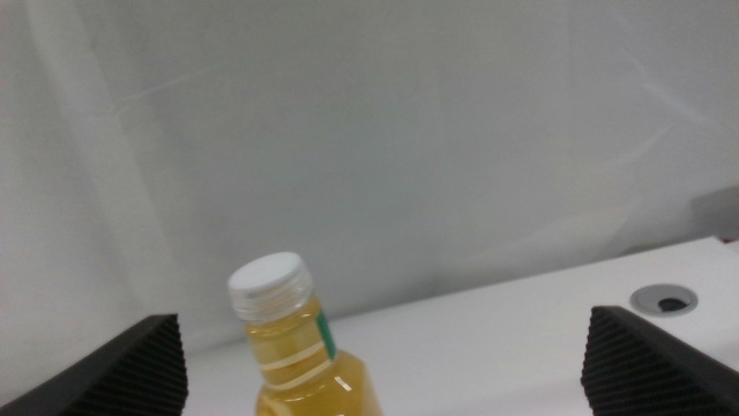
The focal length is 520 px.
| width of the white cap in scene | 1.5 inches |
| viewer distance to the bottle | 9.9 inches |
